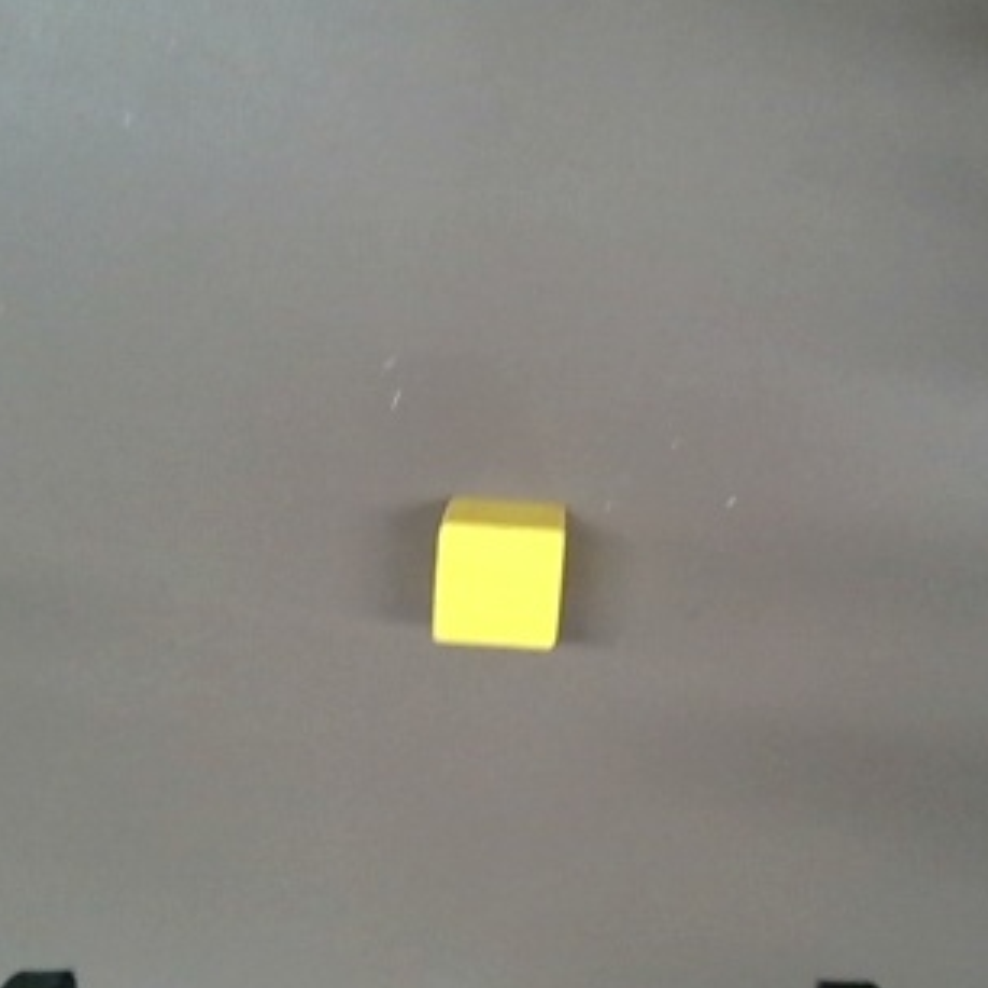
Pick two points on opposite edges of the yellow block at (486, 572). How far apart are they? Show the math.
Physical span ≈ 5.0 cm
Edges: (436, 569), (561, 578)
Apparent span = √((561 − 436)² + (578 − 569)²) = 125 px
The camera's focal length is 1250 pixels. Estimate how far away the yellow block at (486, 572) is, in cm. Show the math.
Depth = focal length × physical span / apparent span = 1250 × 5.0 / 125 = 50.0 cm
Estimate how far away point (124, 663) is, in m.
0.56
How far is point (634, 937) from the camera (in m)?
0.59
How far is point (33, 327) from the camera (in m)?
0.52
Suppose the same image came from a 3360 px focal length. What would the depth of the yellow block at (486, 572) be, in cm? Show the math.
Depth = focal length × physical span / apparent span = 3360 × 5.0 / 125 = 134.4 cm
